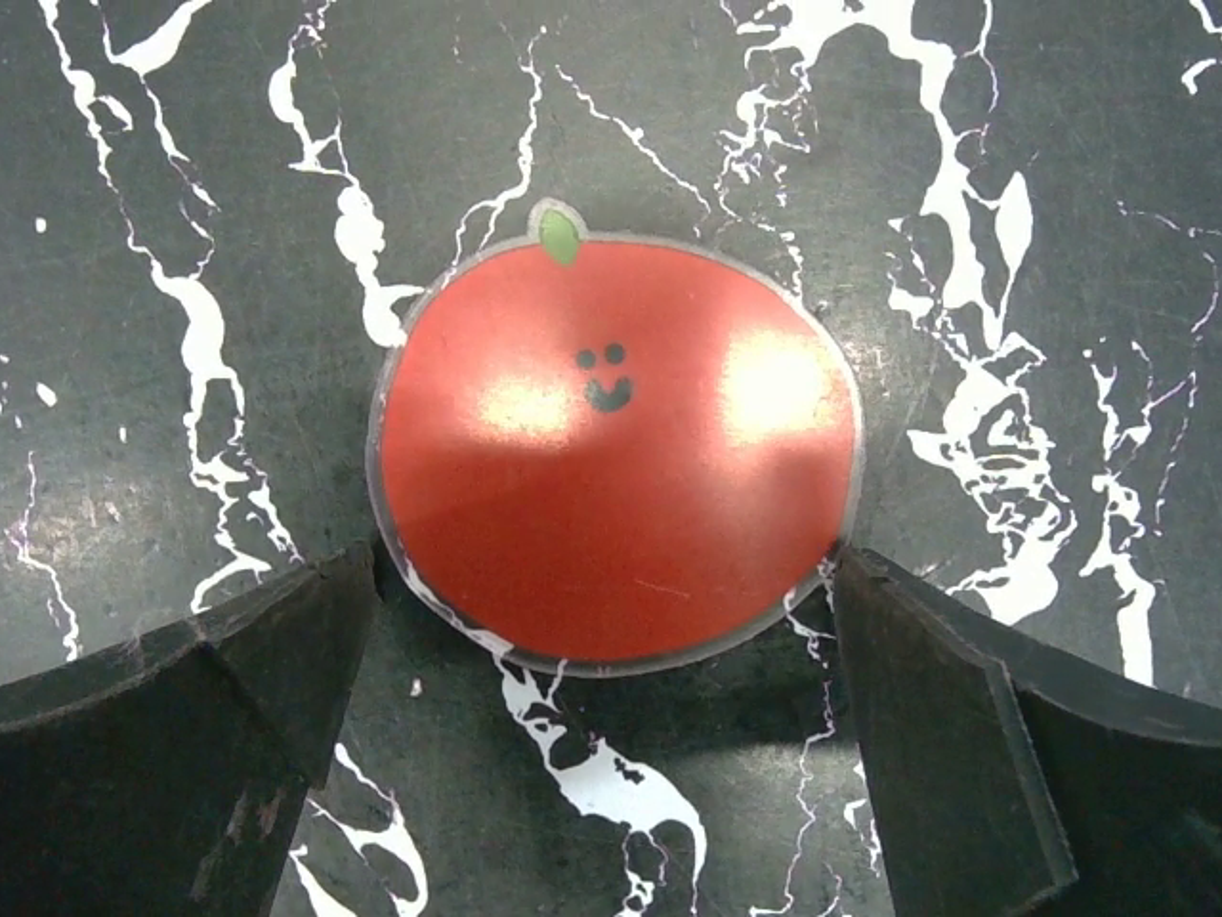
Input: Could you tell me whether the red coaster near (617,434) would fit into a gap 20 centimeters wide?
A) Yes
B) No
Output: A
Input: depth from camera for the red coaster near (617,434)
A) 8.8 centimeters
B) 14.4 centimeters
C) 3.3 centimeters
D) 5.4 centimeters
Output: B
